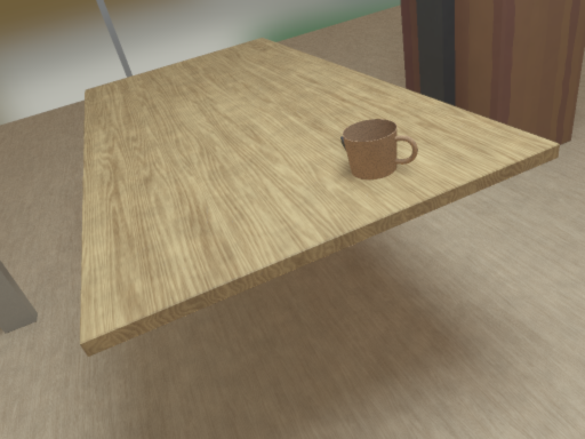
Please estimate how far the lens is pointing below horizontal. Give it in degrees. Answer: 32
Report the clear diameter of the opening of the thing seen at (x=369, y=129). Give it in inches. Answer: 3.8
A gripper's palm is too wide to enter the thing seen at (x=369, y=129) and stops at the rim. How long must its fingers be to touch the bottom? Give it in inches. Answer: 3.1
